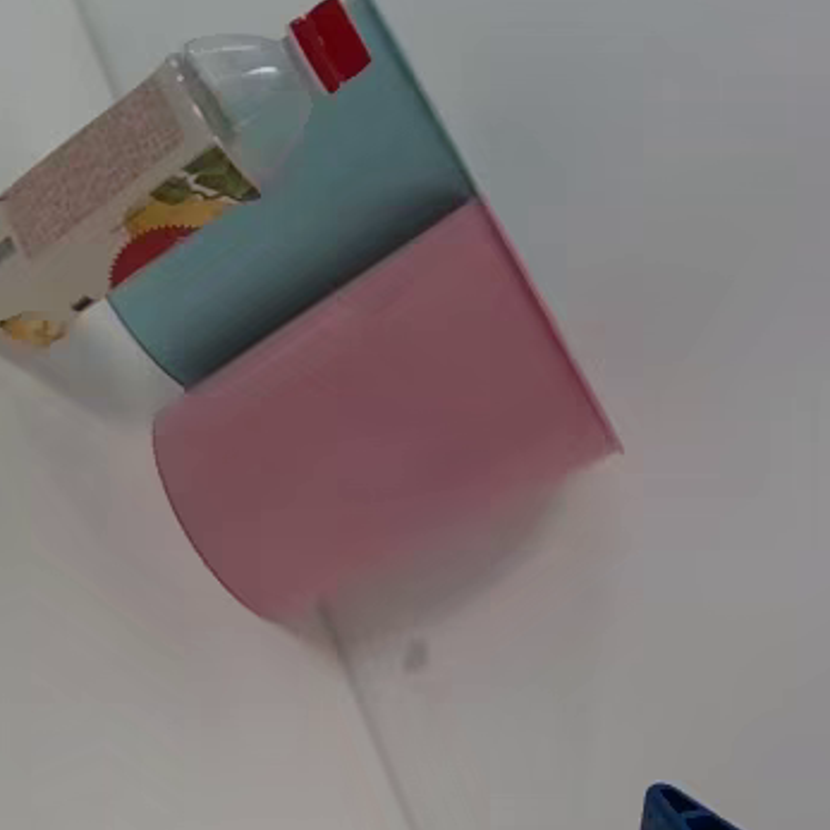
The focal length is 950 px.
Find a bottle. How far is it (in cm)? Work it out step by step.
Pixel: (204, 132)
Edges: (111, 108), (202, 225)
Span in the image = √((202 − 111)² + (225 − 108)²) = 148 px
Real span ≈ 5.9 cm
Depth = focal length × real span / span in the image = 950 × 5.9 / 148 = 37.9 cm
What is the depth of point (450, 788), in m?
0.589
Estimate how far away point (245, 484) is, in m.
0.504
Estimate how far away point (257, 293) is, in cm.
57.1
